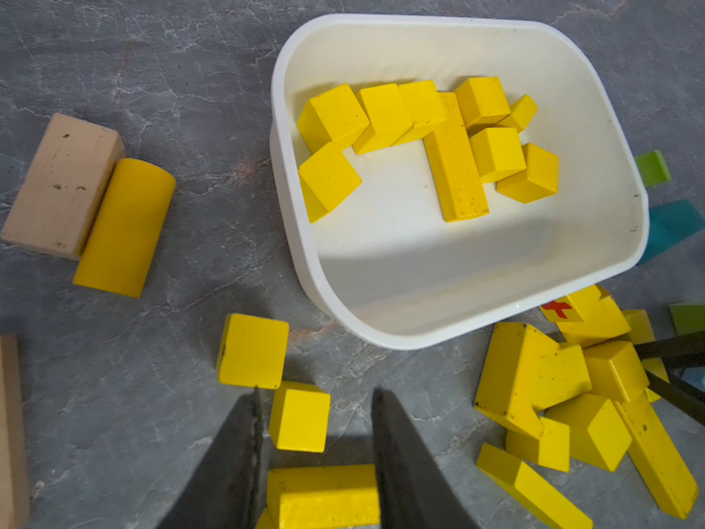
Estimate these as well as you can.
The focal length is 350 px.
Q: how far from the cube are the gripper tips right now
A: 89 mm.
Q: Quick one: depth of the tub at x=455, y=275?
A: 250 mm.
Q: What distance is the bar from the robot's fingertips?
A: 98 mm.
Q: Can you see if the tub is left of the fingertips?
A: Nope.
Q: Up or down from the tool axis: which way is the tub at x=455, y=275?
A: Down.
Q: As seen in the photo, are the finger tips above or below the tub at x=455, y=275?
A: Below.
